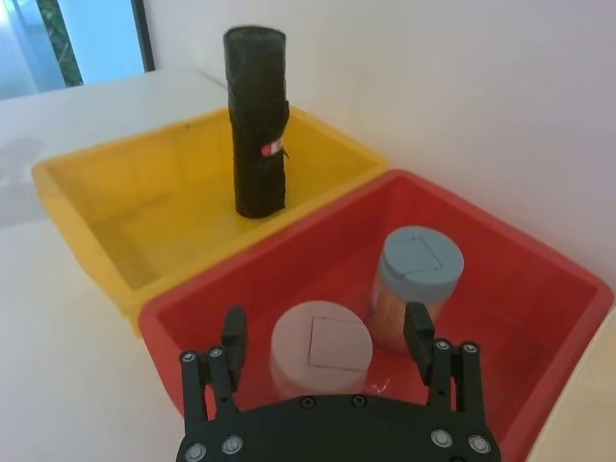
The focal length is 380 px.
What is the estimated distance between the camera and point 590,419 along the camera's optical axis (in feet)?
0.815

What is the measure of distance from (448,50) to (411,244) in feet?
0.626

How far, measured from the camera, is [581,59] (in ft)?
0.846

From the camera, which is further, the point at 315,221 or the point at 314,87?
the point at 314,87

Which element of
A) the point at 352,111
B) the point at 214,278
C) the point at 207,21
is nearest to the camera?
the point at 214,278

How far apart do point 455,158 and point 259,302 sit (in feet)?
0.752

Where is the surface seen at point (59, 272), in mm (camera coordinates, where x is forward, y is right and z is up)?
(308, -206, -34)

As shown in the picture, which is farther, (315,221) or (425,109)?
(425,109)

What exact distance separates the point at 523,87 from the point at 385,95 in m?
0.133

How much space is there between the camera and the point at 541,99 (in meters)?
0.286

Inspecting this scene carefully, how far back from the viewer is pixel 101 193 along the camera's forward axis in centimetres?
34.1

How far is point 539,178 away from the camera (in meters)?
0.311

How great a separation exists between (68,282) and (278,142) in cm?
20.5

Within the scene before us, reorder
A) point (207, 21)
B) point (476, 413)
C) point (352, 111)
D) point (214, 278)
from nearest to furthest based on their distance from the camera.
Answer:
point (476, 413) < point (214, 278) < point (352, 111) < point (207, 21)

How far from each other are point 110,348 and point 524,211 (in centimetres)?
35.0

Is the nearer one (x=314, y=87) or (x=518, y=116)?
(x=518, y=116)

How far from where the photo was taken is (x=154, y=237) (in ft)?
1.130

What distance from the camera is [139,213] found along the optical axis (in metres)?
0.364

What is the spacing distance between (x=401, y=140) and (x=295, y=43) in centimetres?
17.6

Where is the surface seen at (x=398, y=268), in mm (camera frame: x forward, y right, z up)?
(225, 53, -22)

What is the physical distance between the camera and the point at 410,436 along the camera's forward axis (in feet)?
0.325

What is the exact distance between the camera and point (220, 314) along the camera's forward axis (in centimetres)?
24.8

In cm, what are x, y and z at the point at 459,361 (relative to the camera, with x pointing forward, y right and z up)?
(14.5, 5.8, -5.0)
